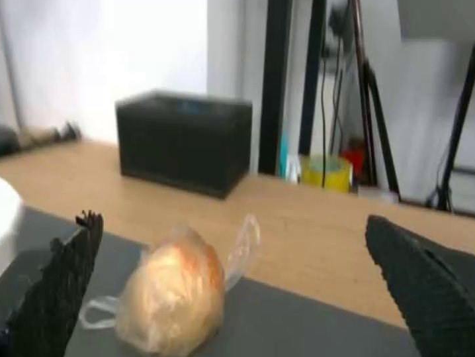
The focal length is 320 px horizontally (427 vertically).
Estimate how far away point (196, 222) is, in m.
0.43
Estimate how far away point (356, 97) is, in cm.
230.8
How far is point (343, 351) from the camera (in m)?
0.27
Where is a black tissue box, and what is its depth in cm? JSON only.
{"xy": [186, 142], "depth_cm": 49.1}
